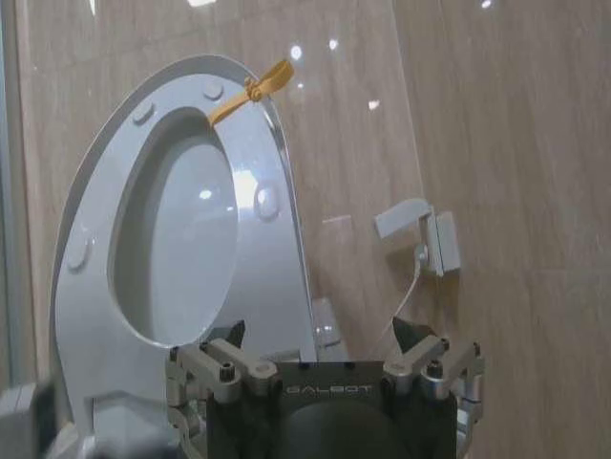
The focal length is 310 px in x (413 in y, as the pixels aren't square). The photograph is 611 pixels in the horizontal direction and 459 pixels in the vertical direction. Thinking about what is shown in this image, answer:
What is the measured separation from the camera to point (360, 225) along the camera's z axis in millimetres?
747

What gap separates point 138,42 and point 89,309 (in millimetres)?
652

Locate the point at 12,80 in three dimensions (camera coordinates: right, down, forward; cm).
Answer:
(-79.9, -31.2, 82.8)

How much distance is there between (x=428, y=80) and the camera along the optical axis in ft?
2.02

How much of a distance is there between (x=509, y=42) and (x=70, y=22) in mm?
1082

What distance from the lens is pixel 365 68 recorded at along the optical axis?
77.7cm

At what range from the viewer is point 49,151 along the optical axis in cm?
83.5

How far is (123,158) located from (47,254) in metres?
0.49

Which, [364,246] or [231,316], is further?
[364,246]

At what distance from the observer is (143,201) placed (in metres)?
0.52

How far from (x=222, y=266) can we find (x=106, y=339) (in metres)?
0.17

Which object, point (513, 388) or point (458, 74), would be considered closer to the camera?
point (513, 388)

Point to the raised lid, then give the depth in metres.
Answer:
(177, 238), 0.509 metres

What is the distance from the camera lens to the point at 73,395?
41.0 cm

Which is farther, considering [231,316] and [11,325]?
[11,325]

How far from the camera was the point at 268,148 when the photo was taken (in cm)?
45.6

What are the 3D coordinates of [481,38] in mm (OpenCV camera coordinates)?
(229, -194, 403)

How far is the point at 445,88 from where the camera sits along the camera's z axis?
0.54m
